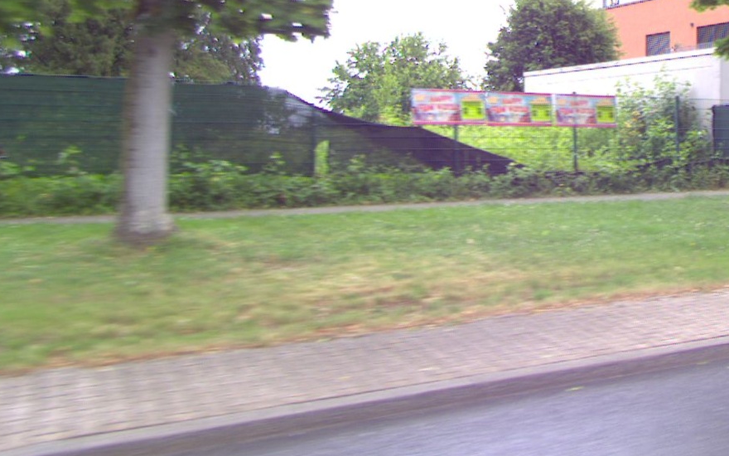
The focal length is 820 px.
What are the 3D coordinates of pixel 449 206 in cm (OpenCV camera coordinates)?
(114, -27, 1098)

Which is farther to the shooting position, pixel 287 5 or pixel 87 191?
pixel 87 191

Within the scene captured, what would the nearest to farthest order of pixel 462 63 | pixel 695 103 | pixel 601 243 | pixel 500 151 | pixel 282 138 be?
pixel 601 243, pixel 282 138, pixel 500 151, pixel 695 103, pixel 462 63

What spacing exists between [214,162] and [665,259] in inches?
266

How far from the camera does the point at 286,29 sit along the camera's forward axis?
9010 millimetres

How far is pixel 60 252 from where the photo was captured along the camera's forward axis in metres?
8.18

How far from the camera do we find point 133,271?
7.51 meters

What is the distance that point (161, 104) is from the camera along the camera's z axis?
8.65 meters

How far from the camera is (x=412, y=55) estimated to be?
2332 inches

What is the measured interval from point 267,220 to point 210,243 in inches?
65.6

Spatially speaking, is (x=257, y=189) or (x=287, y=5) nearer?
(x=287, y=5)

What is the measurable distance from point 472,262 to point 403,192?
605cm

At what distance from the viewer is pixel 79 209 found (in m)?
11.9

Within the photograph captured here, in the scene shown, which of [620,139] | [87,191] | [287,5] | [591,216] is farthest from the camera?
[620,139]

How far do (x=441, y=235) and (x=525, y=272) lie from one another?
1.75 meters

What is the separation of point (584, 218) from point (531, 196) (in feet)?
6.38

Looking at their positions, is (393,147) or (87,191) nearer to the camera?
(87,191)

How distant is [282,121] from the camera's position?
13.5 m

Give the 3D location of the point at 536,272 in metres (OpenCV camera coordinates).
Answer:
(1.56, 0.40, 7.38)

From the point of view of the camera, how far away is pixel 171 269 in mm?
7498

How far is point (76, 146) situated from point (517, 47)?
16.7m

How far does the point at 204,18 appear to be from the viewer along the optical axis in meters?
9.01

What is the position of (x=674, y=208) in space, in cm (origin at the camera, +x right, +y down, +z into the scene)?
(438, -22, 1108)
